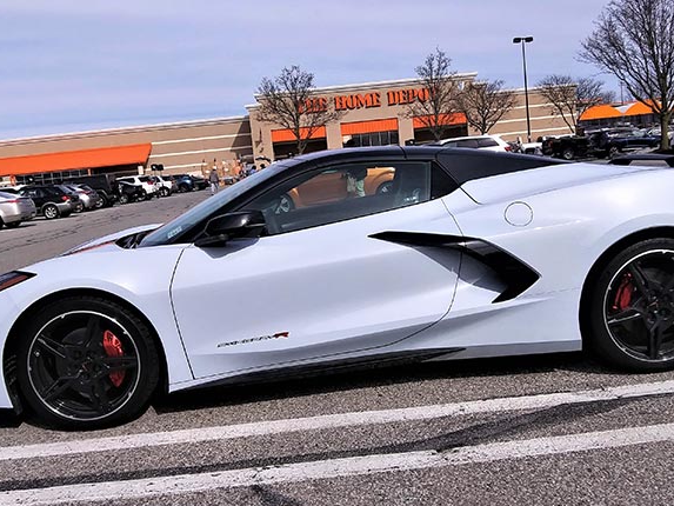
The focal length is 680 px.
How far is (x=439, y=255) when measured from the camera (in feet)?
12.3

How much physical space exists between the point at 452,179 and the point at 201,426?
197 centimetres

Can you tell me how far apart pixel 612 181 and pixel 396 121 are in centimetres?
6661

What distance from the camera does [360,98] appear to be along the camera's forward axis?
69.4 metres

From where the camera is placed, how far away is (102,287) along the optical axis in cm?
359

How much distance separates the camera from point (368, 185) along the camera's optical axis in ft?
13.0

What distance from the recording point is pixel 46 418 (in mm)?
3666

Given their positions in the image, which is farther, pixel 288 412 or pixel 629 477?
pixel 288 412

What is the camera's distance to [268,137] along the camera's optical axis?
7145cm

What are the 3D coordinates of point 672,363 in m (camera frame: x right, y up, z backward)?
(1.93, -0.63, -3.90)

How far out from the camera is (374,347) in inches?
146

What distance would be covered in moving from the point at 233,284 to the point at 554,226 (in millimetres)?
1799

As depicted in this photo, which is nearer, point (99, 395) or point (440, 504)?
point (440, 504)

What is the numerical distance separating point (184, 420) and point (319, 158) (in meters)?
1.68

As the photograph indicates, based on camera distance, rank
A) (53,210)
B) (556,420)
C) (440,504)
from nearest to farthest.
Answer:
(440,504), (556,420), (53,210)

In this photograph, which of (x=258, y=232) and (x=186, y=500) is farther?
(x=258, y=232)

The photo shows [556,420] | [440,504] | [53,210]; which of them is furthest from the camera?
[53,210]

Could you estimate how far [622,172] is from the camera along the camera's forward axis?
4.11 metres

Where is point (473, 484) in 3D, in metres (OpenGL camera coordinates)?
(0.57, -0.96, -2.83)

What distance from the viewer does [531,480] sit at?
2.83 metres

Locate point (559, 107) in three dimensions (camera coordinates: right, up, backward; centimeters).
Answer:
(2302, 1504, -7028)

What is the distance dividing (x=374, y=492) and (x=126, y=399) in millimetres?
1546

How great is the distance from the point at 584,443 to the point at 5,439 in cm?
297
